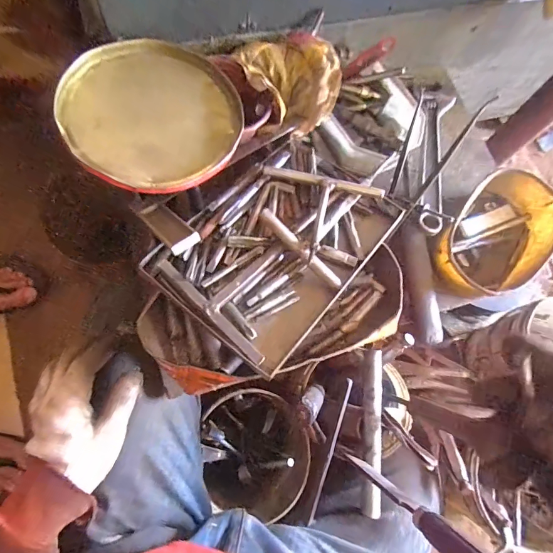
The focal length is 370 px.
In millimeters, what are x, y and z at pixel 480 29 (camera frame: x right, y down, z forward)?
(310, -375, 557)

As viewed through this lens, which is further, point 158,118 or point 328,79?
point 328,79

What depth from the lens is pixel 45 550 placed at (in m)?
0.327

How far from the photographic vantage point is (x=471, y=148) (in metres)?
0.576

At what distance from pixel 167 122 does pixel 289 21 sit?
20.4 centimetres

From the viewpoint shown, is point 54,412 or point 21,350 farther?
point 21,350

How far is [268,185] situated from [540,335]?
0.681 m

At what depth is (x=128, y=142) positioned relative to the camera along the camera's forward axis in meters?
0.388

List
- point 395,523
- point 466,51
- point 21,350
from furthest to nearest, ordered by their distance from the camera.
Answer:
1. point 21,350
2. point 466,51
3. point 395,523

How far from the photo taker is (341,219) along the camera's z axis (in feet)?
1.326

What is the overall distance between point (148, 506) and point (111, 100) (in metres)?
0.438

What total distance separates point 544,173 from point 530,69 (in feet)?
1.121

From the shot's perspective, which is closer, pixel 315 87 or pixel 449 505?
pixel 315 87

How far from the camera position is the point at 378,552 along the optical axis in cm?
46.8

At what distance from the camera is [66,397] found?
1.166 feet

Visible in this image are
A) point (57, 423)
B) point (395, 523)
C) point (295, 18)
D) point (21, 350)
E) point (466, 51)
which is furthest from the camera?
point (21, 350)

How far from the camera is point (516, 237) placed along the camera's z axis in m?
0.518

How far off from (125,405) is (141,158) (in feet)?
0.852

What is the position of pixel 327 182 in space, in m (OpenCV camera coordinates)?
(0.055, -0.102, 0.396)

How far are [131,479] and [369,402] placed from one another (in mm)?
319

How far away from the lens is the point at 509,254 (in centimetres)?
50.9

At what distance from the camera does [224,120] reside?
41.8 cm

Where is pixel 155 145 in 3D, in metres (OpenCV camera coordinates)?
(-0.131, -0.142, 0.398)
